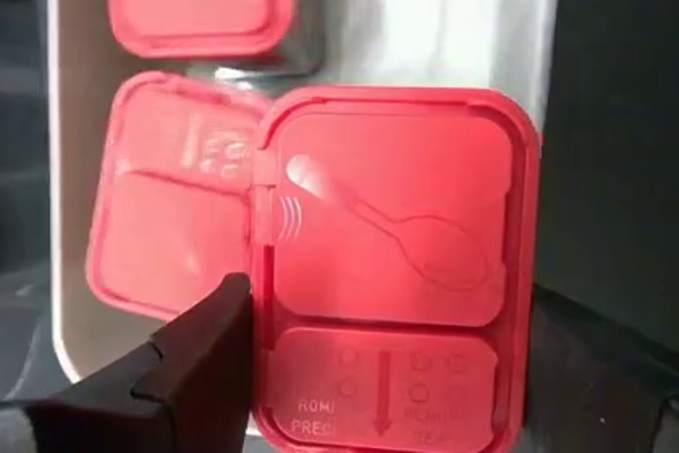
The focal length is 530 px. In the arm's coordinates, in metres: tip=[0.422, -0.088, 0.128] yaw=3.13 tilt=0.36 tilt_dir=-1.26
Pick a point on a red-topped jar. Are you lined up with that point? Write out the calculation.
Red-topped jar: at (395, 277)
Spot straight below the gripper: (375, 299)
Error right in the image ≈ 0.005 m
Error up in the image ≈ 0.008 m
Image right, in the arm's axes = (cos(yaw), sin(yaw)) = (cos(3.13), sin(3.13)) = (-1.000, 0.012)
Image up, in the arm's axes = (-sin(yaw), cos(yaw)) = (-0.012, -1.000)
Move = error right × image right + error up × image up = 0.005 × (-1.000, 0.012) + 0.008 × (-0.012, -1.000) = (-0.005, -0.008) m
Goal = tip + move = (0.422, -0.088) + (-0.005, -0.008) = (0.417, -0.096) m
Length of the move = √((-0.005)² + (-0.008)²) = 0.009 m
Lined up (within 0.02 m)? 0.009 < 0.02, so yes
